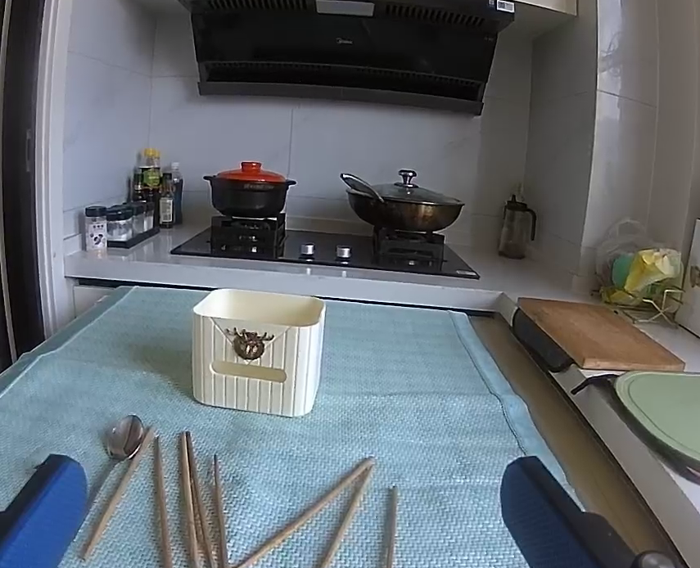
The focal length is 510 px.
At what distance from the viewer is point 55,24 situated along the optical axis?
2.838ft

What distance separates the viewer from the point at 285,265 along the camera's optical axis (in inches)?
44.74

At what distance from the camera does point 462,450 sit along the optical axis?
58.2 centimetres

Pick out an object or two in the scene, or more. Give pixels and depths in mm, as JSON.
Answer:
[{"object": "wooden board", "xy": [595, 336], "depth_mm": 785}]

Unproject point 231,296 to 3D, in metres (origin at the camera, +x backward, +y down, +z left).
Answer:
(-0.701, 0.018, 0.168)

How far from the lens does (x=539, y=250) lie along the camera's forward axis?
1423mm

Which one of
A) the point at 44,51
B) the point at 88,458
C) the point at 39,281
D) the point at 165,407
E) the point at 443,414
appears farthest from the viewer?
the point at 39,281

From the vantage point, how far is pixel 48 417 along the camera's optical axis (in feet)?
1.748

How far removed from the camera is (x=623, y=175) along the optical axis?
3.652 ft

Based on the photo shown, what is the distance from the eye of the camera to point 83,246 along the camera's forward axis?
113.7 centimetres

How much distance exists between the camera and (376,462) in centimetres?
54.2

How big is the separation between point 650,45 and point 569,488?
112.2 centimetres

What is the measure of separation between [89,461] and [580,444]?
23.99 inches

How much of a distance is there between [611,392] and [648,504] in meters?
0.183

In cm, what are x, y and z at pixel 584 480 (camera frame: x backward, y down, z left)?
(-52.8, 22.9, -29.0)

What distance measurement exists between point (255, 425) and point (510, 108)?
4.545 feet

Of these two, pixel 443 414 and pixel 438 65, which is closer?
pixel 443 414

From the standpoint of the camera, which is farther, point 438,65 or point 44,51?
point 438,65
